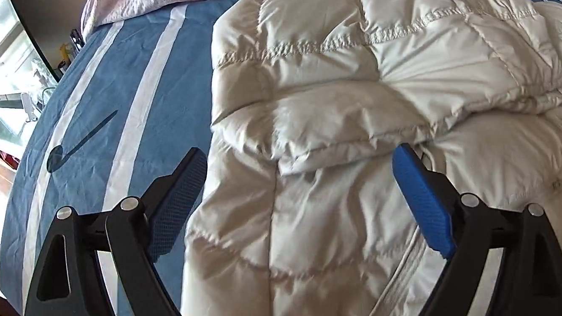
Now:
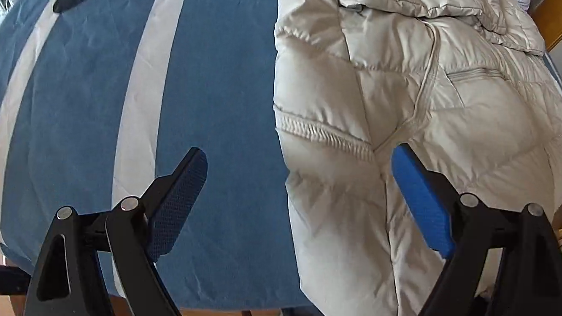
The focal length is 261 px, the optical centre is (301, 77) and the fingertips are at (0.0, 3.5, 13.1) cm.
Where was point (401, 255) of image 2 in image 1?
out of view
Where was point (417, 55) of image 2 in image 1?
[391, 231]
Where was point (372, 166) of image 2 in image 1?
out of view
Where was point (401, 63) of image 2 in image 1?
[360, 251]
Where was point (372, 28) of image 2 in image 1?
[310, 211]
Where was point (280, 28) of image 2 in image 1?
[192, 225]
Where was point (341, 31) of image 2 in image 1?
[269, 218]
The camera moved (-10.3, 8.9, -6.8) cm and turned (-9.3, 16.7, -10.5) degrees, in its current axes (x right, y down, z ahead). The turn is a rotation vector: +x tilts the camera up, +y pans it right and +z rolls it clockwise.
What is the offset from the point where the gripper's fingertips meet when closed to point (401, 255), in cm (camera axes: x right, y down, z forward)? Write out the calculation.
Match in image 1: out of view, so can't triangulate
Depth ~ 11.0 cm
Right of the camera ~ 5.5 cm
Down from the camera ~ 9.7 cm
Offset = (right, down, depth) - fingertips = (5.5, 9.7, 11.0) - (0.0, 3.5, 13.1) = (5.5, 6.2, -2.1) cm
Would the fingertips close on that exact spot? no
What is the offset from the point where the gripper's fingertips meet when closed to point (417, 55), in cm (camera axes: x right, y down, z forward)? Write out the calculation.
Match in image 1: (391, 231)
Lens distortion: significant, but it mostly cancels in the depth
With the camera's turn undone = (391, 231) rotated by (9.3, -16.7, 10.5) degrees = (286, 179)
Disparity in x = 286 - 417 = -131 px
Pixels from centre = 286 - 301 = -15 px
Depth = (focal length * move right - pixels from centre * move ahead) / disparity = (261 * (-10.3) - (-15) * (-6.8)) / (-131) = (-2688.3 - 102) / (-131) = -2790.3 / (-131) = 21.3 cm
Right of the camera ~ 10.3 cm
Down from the camera ~ -2.0 cm
Offset = (right, down, depth) - fingertips = (10.3, -2.0, 21.3) - (0.0, 3.5, 13.1) = (10.3, -5.5, 8.2) cm
Would the fingertips close on that exact spot? no
